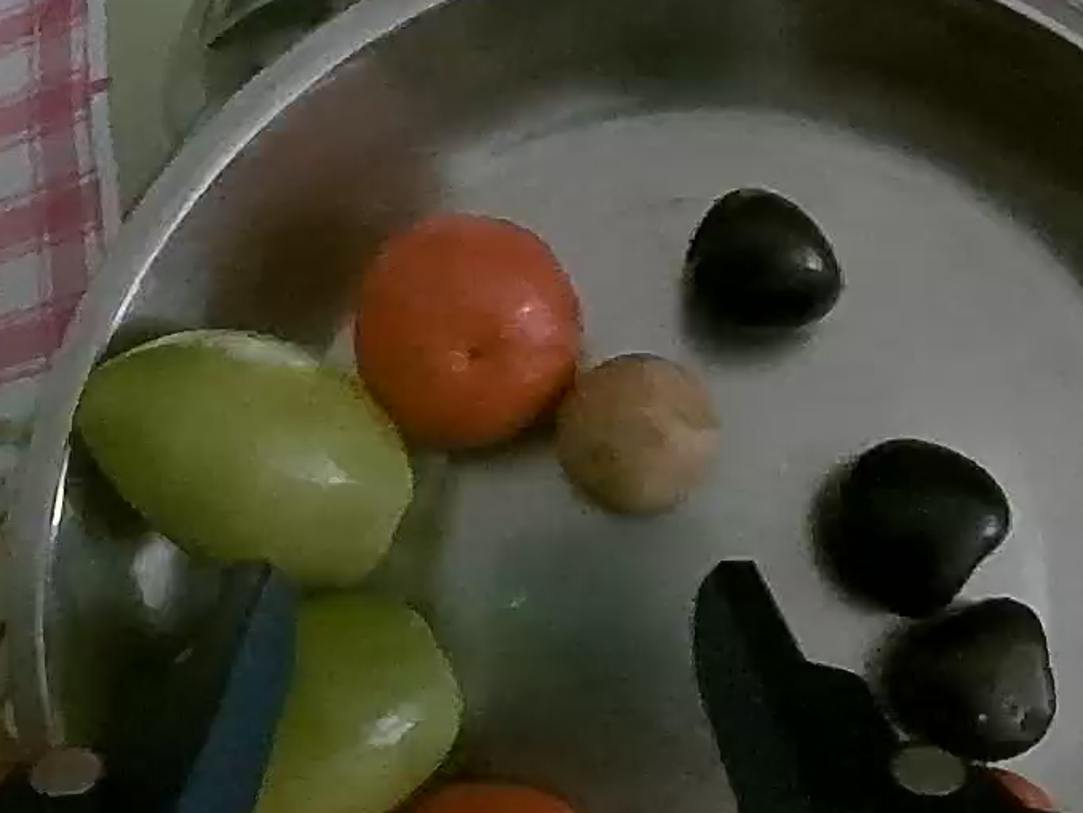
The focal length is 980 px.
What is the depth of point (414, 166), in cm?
17.0
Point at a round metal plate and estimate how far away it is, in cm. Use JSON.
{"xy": [1080, 293], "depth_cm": 15.8}
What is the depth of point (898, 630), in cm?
15.3
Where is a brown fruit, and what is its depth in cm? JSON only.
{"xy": [636, 436], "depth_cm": 14.5}
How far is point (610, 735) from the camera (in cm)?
15.3
